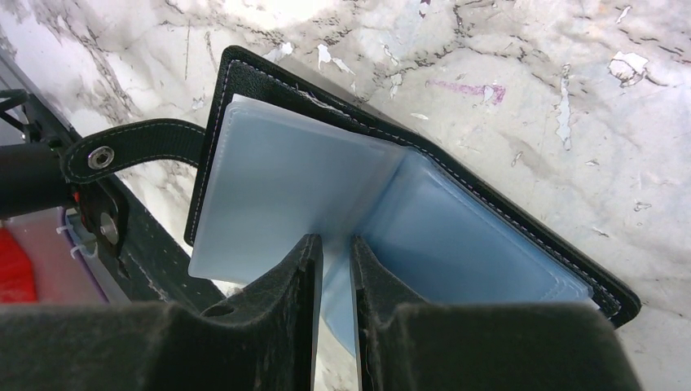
What's the distance from my viewpoint to the surface at (475, 68)?
Answer: Approx. 4.4 in.
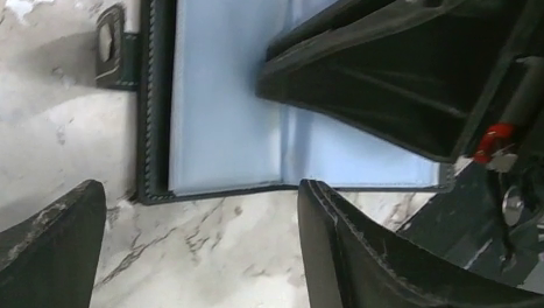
What's the distance from my viewpoint to the surface at (415, 209)?
Answer: Approx. 12.3 in.
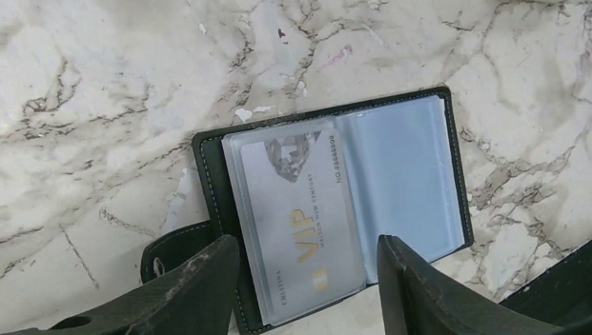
What's the distance from my viewpoint to the surface at (153, 125)?
Answer: Approx. 7.6 in.
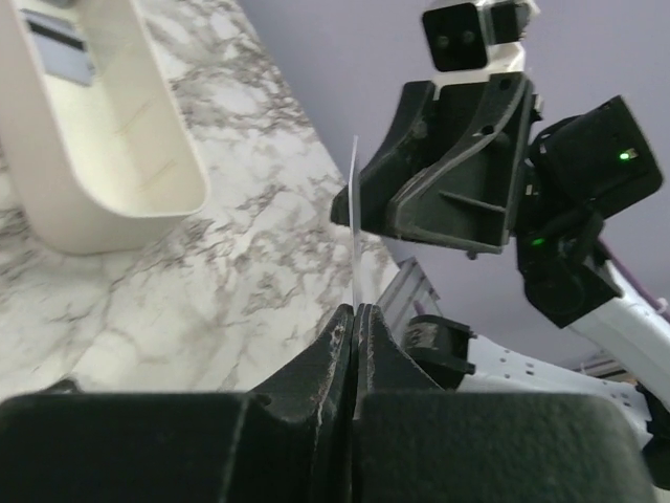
What's the distance from my viewpoint to the surface at (422, 282)?
Answer: Approx. 30.9 in.
